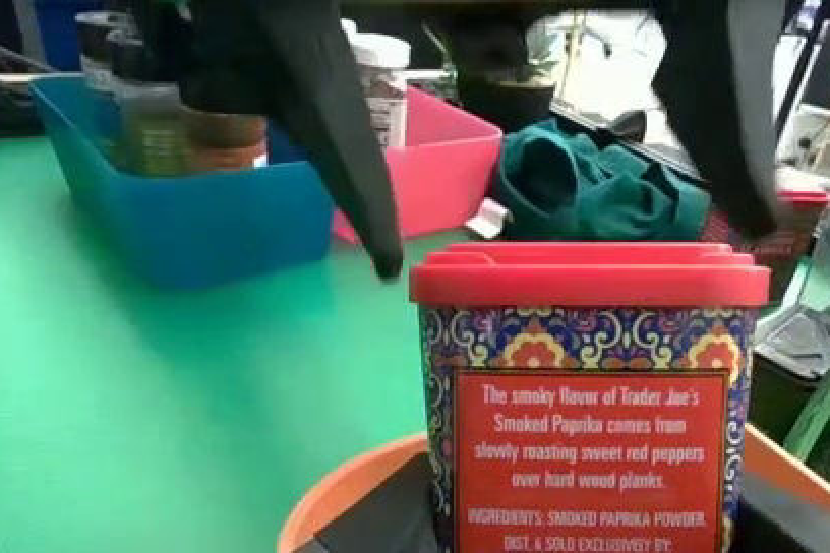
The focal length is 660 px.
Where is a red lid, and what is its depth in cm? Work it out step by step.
Pixel: (475, 275)
Edge pixels: (411, 274), (767, 274)
Size in the image = 767 - 411 = 356 px
Real size ≈ 4.1 cm
Distance from the camera = focal length * real size / size in the image = 660 * 4.1 / 356 = 7.6 cm
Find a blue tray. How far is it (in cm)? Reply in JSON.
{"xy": [208, 230], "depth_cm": 35.3}
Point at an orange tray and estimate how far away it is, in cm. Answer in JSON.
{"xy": [340, 486], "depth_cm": 16.4}
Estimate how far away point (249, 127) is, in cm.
36.8
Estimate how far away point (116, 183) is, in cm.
32.1
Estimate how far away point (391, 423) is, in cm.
30.7
